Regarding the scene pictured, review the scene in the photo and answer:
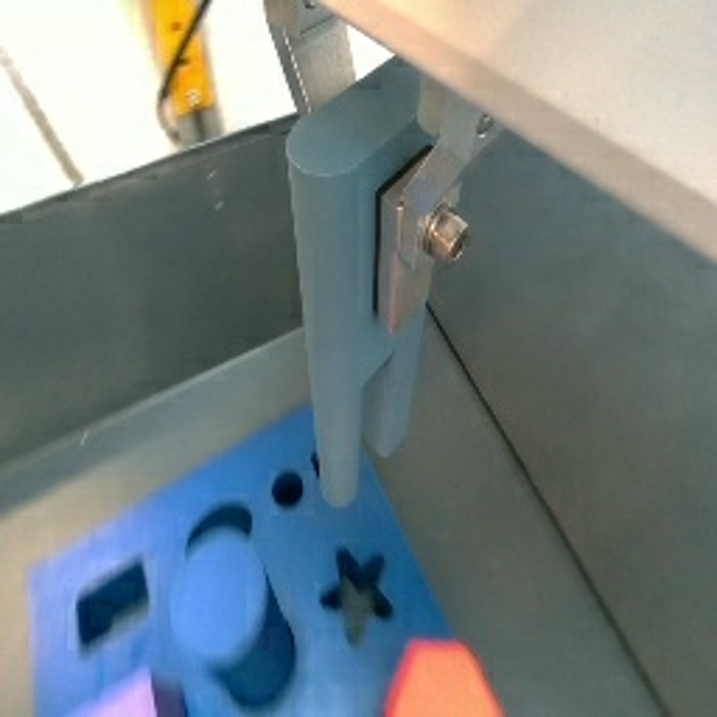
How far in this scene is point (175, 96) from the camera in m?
0.355

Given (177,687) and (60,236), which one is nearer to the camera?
(177,687)

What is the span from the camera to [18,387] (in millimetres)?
348

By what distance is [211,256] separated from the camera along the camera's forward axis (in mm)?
375

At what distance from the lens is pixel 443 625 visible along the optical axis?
26.8cm

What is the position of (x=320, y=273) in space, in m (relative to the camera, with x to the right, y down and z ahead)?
(-0.009, -0.019, 0.131)

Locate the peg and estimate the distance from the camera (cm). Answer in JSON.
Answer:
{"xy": [343, 312], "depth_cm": 14.2}

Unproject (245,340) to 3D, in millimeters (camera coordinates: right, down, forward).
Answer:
(-101, -13, 422)

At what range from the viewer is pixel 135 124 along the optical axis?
0.379 m

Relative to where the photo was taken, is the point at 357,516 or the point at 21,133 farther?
the point at 21,133

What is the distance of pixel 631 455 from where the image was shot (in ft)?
1.017

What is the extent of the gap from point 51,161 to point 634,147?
42.6cm

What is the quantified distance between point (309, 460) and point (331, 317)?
0.190 m

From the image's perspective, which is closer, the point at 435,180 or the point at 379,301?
the point at 435,180

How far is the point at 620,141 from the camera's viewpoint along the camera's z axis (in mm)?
62

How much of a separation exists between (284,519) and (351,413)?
14.3cm

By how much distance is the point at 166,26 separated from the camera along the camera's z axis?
323mm

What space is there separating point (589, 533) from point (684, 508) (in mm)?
62
